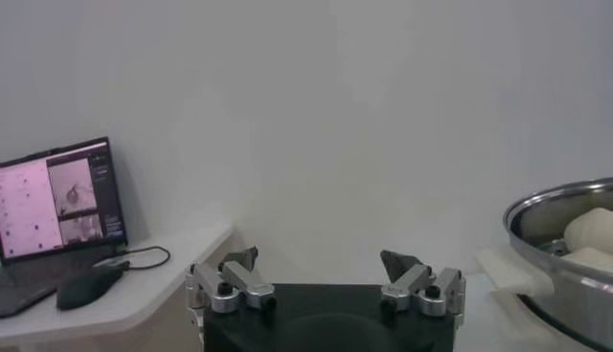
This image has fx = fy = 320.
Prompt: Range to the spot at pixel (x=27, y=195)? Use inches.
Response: It's about 30.2 inches away.

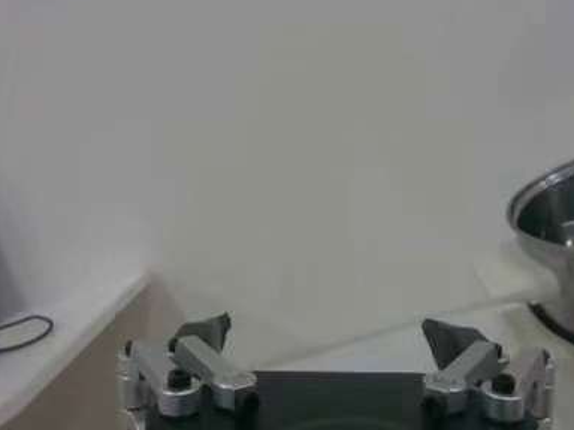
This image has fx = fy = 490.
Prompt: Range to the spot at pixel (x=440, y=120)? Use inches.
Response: It's about 25.6 inches away.

